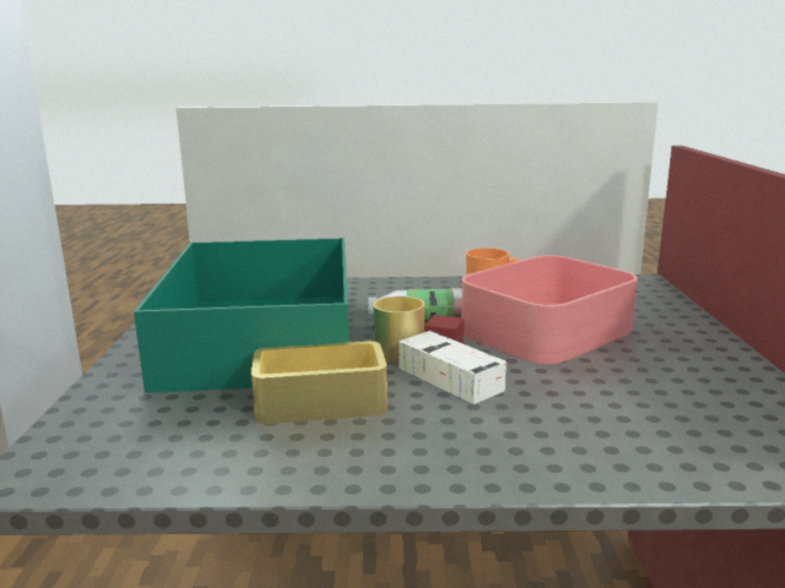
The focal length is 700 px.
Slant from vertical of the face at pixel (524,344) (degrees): 0
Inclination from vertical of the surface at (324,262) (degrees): 0
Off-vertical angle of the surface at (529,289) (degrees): 0
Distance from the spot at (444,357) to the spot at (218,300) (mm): 511
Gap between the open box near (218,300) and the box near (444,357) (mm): 68
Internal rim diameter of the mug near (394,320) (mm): 67
